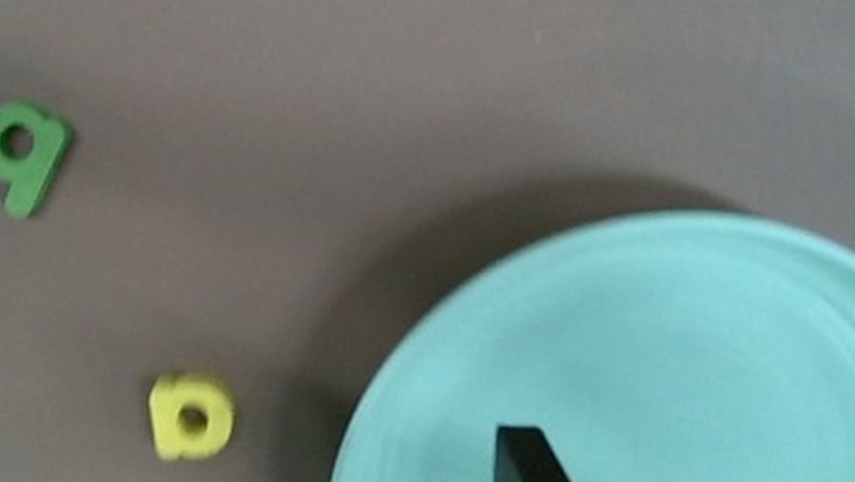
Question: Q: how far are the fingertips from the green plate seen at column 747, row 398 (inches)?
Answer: 7.8 inches

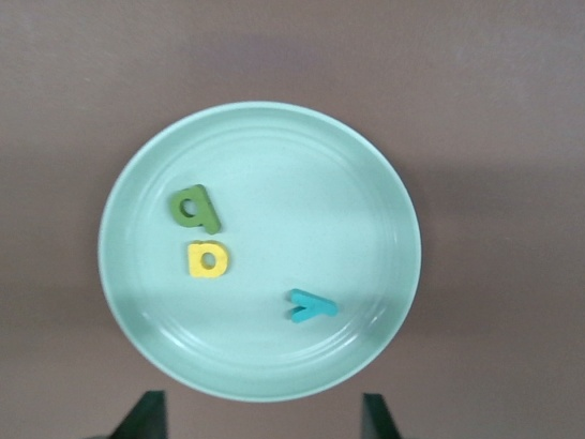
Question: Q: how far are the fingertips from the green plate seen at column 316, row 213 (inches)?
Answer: 5.4 inches

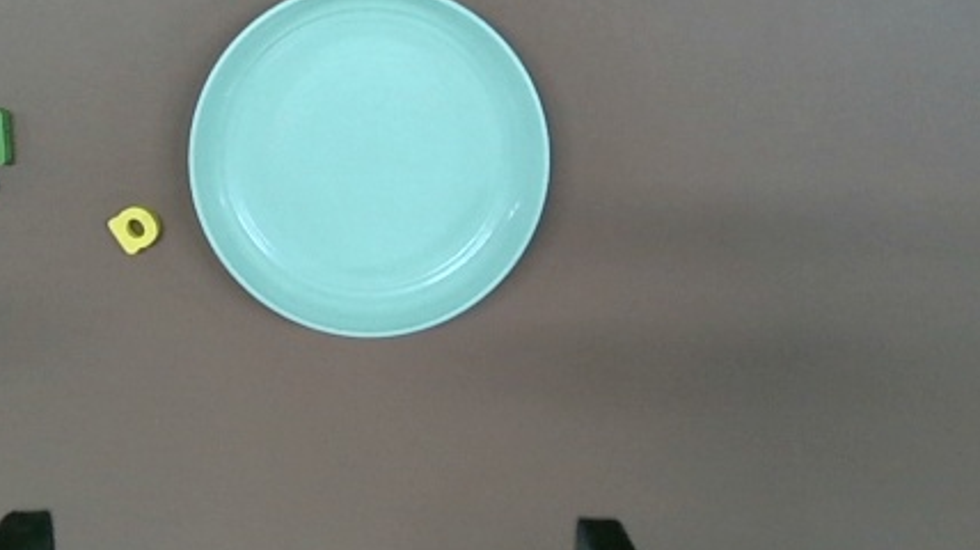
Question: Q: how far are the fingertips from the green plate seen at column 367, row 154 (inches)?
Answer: 14.0 inches

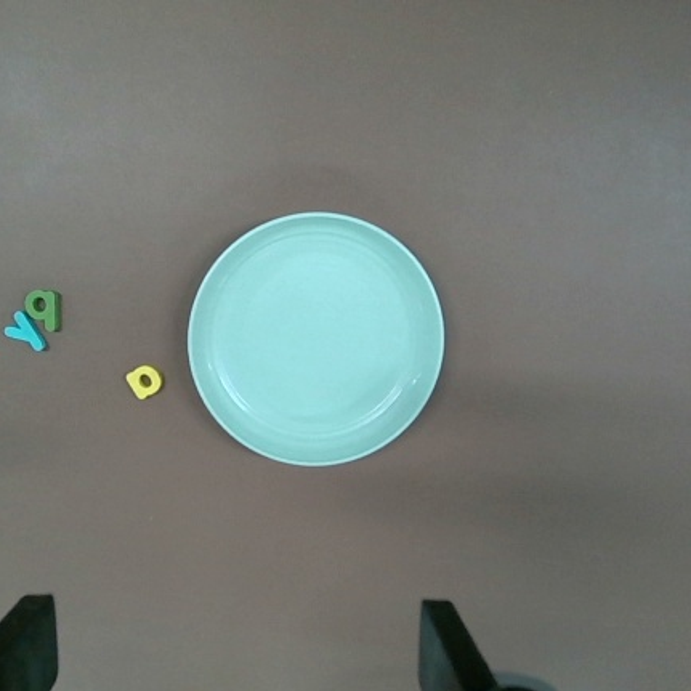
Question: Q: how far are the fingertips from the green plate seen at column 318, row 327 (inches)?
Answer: 13.9 inches

